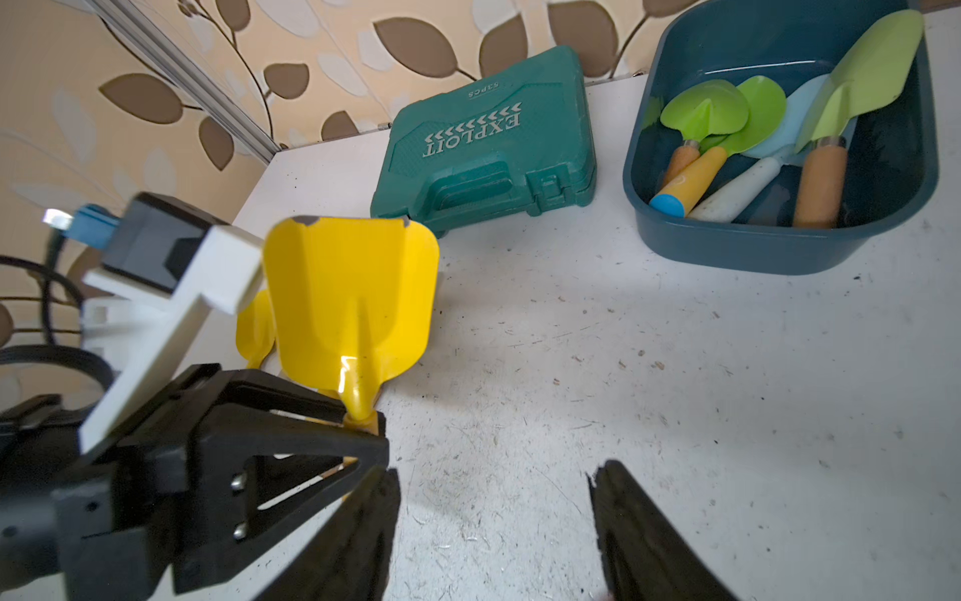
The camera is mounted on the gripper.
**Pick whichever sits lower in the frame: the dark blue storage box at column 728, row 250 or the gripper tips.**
the gripper tips

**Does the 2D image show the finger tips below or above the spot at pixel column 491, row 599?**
above

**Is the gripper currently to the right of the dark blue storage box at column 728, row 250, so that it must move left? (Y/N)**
N

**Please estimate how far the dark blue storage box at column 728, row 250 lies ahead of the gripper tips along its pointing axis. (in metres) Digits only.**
0.159

